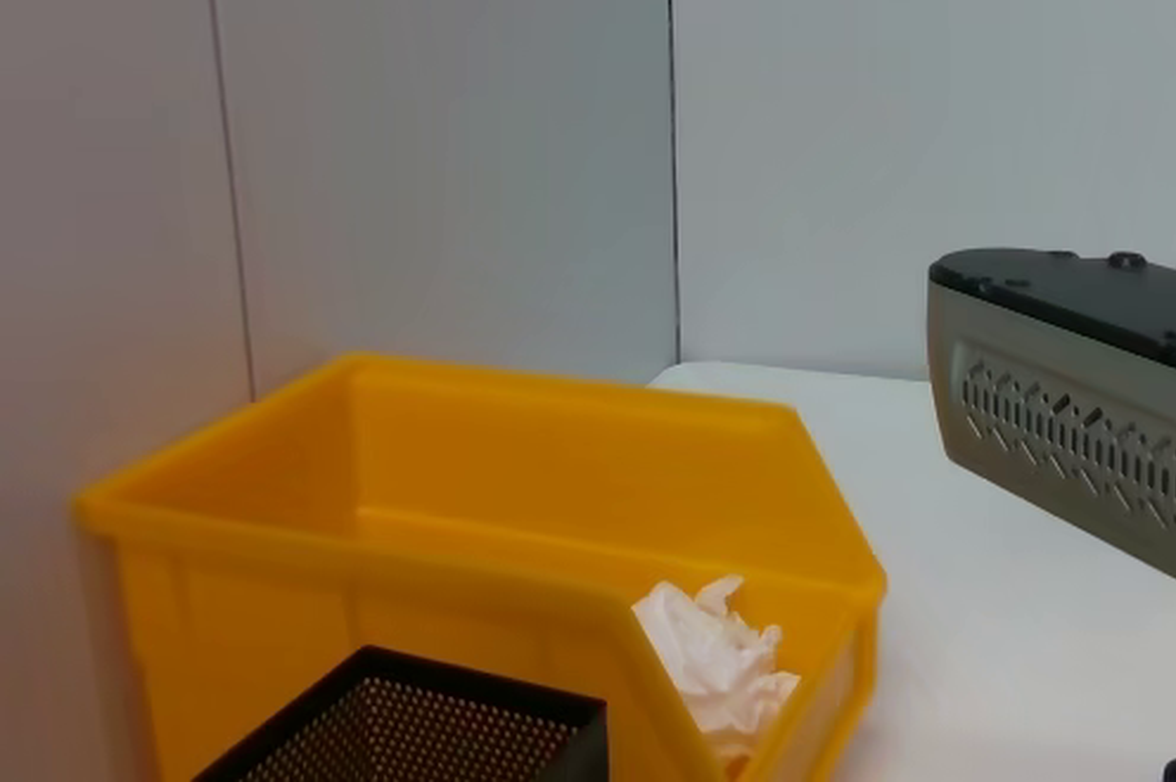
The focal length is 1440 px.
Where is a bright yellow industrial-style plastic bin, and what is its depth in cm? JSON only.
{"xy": [477, 520], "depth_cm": 54.6}
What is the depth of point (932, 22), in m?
0.831
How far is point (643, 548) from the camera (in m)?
0.524
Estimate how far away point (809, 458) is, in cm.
49.5
